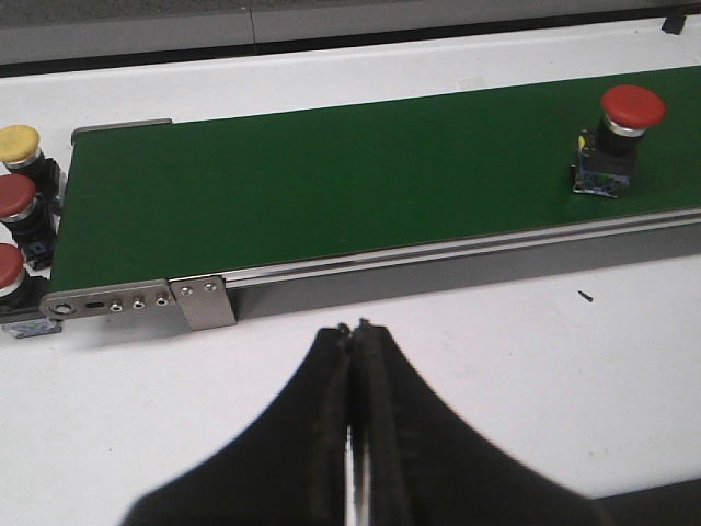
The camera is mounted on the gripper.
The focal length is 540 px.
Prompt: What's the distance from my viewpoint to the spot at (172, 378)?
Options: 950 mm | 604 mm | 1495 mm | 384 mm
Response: 384 mm

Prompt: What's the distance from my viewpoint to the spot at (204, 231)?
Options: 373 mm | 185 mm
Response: 373 mm

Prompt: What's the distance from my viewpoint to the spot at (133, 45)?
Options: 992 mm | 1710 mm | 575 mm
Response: 575 mm

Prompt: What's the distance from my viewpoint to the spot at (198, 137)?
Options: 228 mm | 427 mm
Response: 427 mm

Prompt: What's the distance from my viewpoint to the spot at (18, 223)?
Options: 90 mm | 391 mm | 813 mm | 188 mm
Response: 391 mm

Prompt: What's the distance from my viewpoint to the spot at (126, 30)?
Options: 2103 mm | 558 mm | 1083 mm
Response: 558 mm

